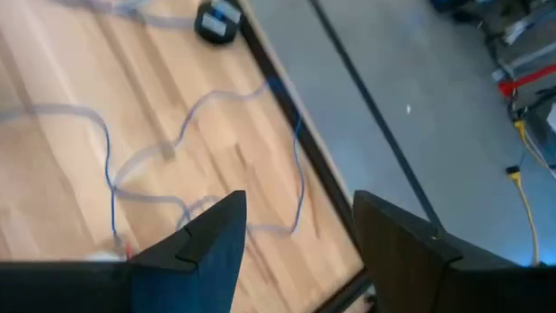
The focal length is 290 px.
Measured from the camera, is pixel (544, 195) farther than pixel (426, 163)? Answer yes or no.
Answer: yes
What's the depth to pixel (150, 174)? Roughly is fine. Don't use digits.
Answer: thirty-seven centimetres
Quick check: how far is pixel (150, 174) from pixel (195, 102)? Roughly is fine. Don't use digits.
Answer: twelve centimetres
